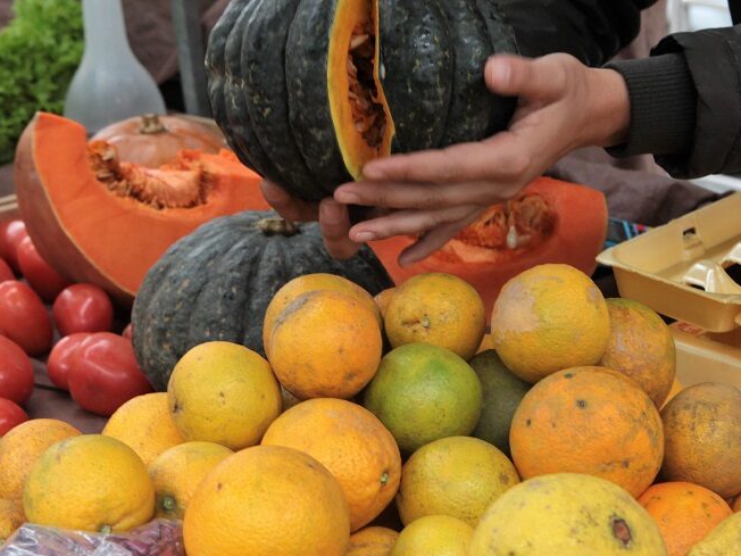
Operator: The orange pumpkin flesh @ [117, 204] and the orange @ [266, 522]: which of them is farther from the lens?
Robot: the orange pumpkin flesh
